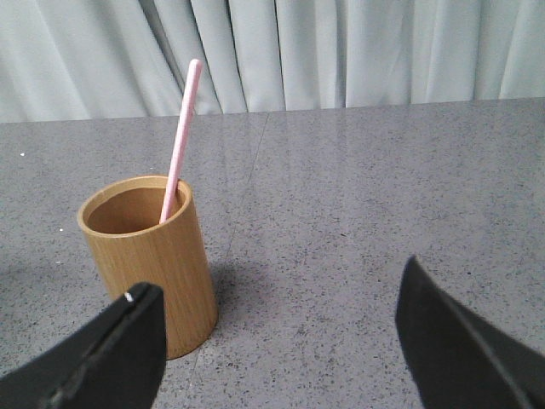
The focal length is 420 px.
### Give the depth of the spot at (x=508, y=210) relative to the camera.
Somewhere near 47 cm.

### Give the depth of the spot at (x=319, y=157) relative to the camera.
Somewhere near 61 cm.

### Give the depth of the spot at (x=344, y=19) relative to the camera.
Somewhere near 69 cm.

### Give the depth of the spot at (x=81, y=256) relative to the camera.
Somewhere near 47 cm.

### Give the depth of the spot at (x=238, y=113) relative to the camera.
Somewhere near 78 cm.

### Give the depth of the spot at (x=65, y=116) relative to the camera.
Somewhere near 83 cm.

